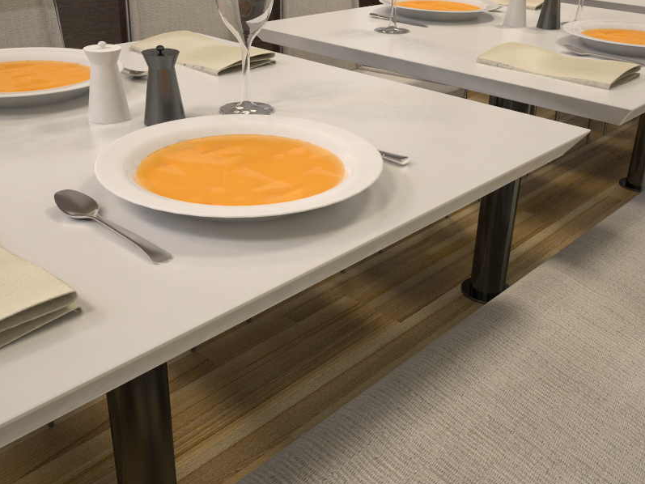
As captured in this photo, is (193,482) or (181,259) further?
(193,482)

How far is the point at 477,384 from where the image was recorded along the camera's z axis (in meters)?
0.92

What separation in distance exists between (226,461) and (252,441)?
8cm

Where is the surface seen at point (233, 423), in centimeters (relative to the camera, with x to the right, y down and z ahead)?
(-19, 39, 158)

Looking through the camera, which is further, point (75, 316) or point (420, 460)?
point (420, 460)

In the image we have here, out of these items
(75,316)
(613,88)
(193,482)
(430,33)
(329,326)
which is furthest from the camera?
(329,326)

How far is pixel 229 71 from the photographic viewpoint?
1290 mm

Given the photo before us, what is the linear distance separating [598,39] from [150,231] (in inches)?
45.8

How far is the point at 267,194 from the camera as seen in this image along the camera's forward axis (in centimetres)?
75

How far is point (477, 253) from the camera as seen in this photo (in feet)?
6.64

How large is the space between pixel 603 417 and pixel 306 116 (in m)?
0.58

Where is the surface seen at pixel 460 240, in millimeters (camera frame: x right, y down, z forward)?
(461, -4, 2394)

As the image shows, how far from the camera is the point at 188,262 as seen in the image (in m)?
0.66

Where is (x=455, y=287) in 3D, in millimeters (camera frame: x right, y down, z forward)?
(392, 135, 2120)

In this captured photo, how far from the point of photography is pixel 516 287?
3.64 feet

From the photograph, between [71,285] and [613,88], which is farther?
[613,88]

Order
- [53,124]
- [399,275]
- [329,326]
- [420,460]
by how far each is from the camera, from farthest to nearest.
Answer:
1. [399,275]
2. [329,326]
3. [53,124]
4. [420,460]

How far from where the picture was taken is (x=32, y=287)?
1.85 feet

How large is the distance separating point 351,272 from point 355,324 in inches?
11.0

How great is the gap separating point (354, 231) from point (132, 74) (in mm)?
665

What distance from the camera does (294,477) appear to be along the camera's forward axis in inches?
29.8

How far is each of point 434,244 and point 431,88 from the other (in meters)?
0.51

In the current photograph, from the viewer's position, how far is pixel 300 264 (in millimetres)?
659
